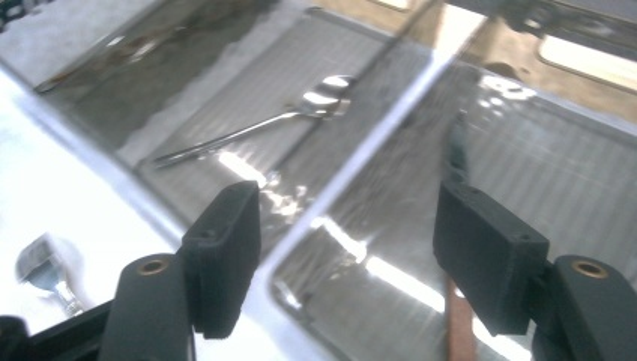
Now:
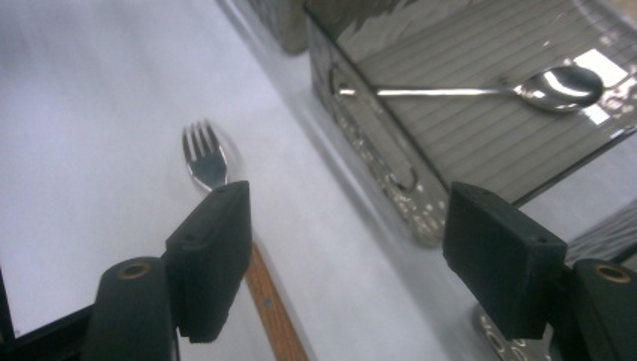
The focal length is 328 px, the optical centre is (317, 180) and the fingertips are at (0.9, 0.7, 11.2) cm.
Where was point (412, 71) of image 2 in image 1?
[219, 127]
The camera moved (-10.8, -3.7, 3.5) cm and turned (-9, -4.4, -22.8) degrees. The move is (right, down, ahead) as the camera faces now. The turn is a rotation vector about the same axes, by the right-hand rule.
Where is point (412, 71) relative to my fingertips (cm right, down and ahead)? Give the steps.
Match in image 1: (219, 127)
Lens distortion: small
With the camera's turn undone = (219, 127) rotated by (9, 4.4, 22.8) degrees = (280, 44)
Shift in x = 280 - 412 = -132 px
Pixels from centre = 280 - 317 = -37 px
Depth = (focal length * move right - pixels from centre * move ahead) / shift = (328 * (-10.8) - (-37) * 3.5) / (-132) = (-3542.4 - (-129.5)) / (-132) = -3412.9 / (-132) = 25.9 cm
Right of the camera = (x - centre x) * depth / focal length = (412 - 317) * 25.9 / 328 = 7.5 cm
Down from the camera = (y - centre y) * depth / focal length = (71 - 180) * 25.9 / 328 = -8.6 cm
Offset = (right, down, depth) - fingertips = (7.5, -8.6, 25.9) - (0.9, 0.7, 11.2) = (6.6, -9.3, 14.7) cm
Between the fingers? no
